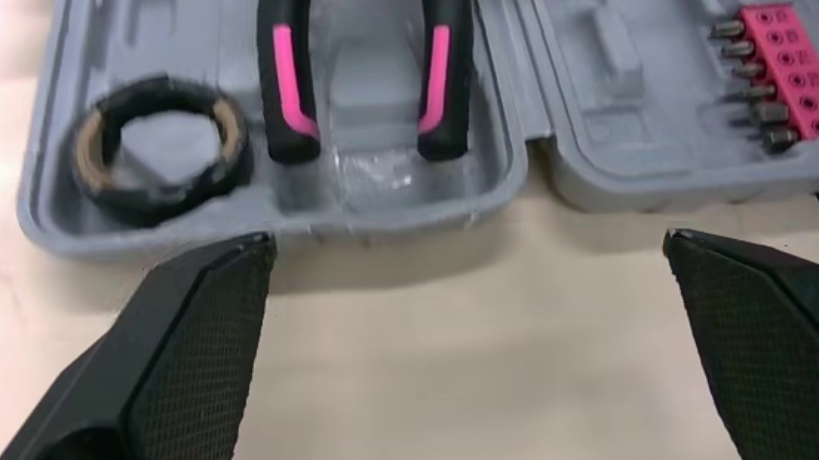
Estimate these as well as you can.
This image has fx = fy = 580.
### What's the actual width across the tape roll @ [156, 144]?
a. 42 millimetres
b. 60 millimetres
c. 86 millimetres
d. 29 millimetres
a

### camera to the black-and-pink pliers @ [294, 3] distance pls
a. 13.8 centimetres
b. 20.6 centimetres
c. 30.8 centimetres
a

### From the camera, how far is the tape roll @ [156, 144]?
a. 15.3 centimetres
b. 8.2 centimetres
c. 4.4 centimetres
a

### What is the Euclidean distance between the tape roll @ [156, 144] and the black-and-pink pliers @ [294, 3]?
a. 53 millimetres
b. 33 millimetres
a

